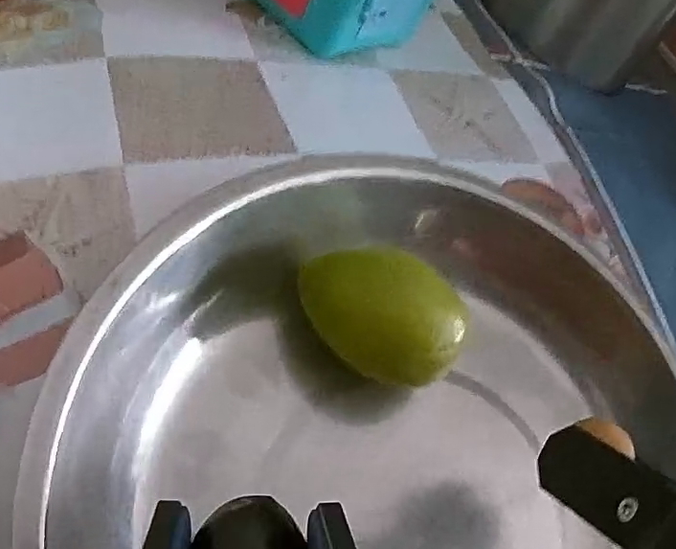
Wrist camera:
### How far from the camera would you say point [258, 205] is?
17.2 cm

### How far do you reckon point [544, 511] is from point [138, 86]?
22.4 cm

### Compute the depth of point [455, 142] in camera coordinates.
27.3 cm

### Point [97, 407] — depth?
13.2 cm

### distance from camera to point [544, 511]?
19.0 cm

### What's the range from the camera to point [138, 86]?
22.2 cm

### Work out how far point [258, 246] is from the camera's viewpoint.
17.8 cm

